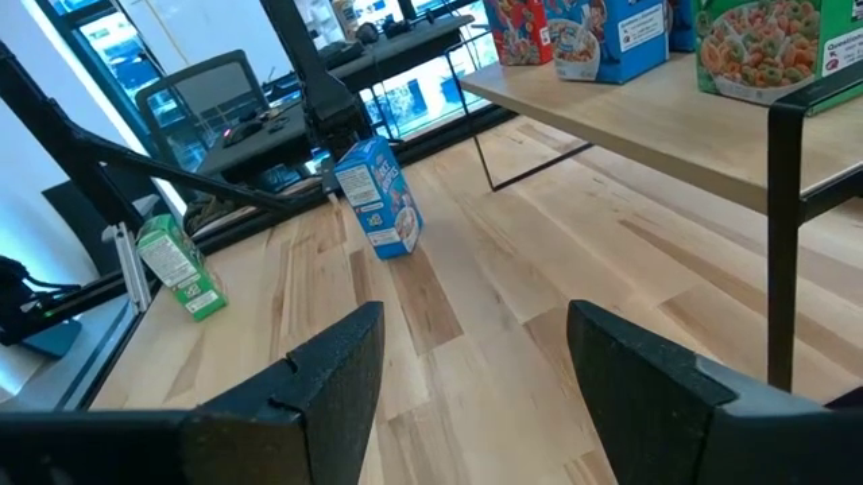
aligned with the blue cereal box located at (370,175) within 0.04 metres? Yes or no?

no

